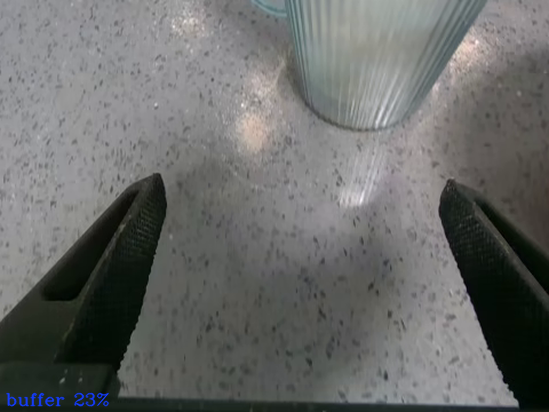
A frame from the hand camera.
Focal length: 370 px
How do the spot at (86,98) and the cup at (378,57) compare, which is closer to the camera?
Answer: the cup at (378,57)
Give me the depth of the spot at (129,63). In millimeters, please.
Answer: 221 millimetres
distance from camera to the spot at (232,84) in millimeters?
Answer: 209 millimetres
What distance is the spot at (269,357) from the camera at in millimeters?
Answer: 164 millimetres
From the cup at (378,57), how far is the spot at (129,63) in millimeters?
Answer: 156 millimetres
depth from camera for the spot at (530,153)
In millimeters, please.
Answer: 181 millimetres
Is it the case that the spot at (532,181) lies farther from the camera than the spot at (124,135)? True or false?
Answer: false
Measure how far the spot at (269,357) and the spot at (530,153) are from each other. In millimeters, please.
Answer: 158 millimetres
